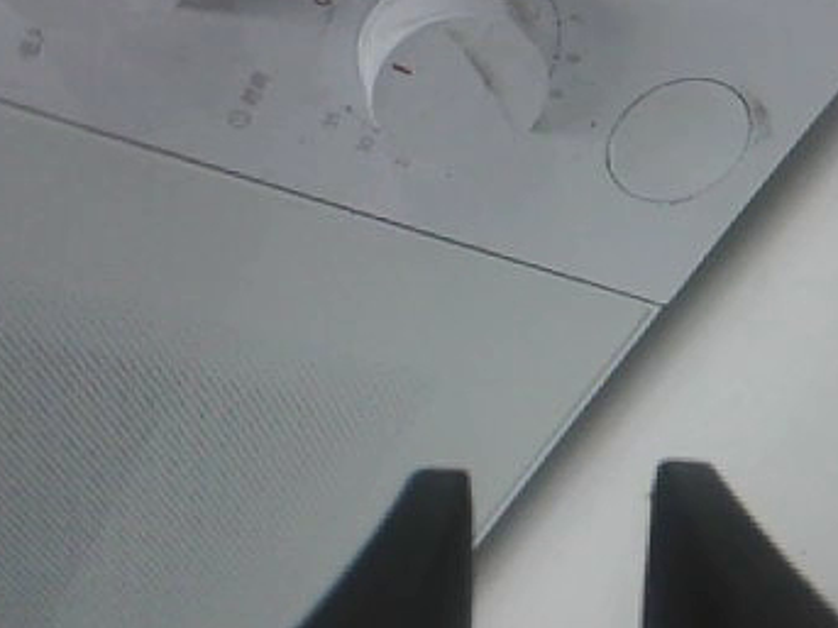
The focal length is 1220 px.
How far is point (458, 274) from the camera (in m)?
0.29
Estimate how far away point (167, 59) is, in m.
0.24
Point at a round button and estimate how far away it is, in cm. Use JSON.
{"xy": [680, 140], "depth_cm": 27.9}
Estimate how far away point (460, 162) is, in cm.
25.2
